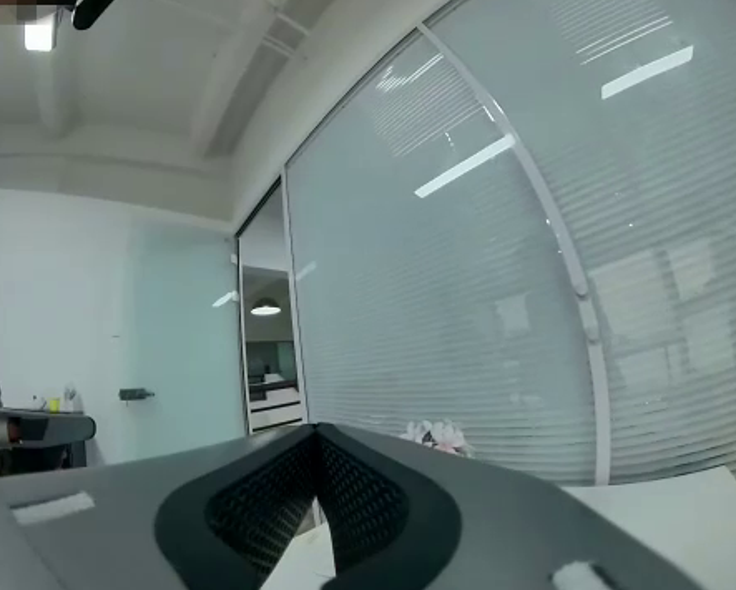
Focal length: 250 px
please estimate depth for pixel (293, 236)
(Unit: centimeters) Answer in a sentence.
I'd say 127cm.
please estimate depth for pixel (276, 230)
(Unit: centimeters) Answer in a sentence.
I'd say 183cm.
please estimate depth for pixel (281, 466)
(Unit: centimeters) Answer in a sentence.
I'd say 8cm.
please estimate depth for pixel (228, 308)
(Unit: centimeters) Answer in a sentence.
I'd say 176cm.
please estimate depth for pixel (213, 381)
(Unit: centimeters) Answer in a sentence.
I'd say 152cm.
